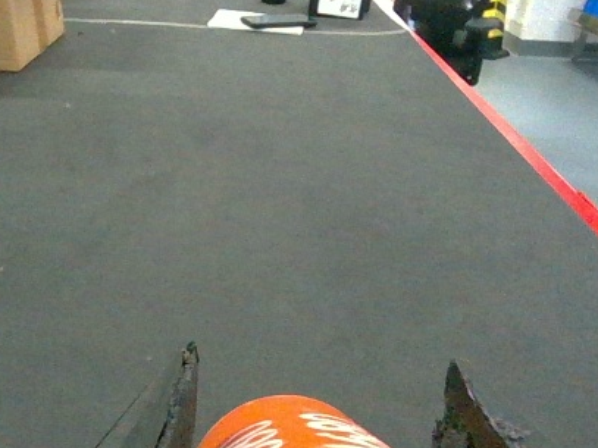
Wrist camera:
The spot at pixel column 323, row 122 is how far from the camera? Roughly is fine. 0.92m or so.
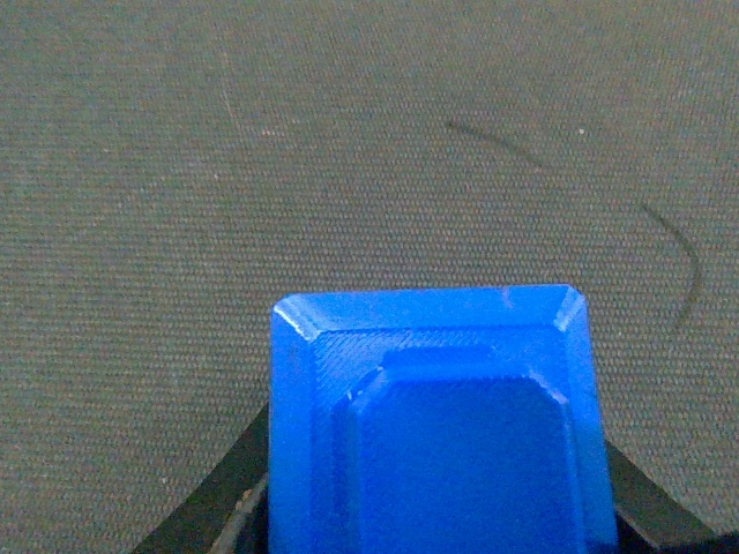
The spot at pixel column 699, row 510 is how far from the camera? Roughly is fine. 0.12m or so.
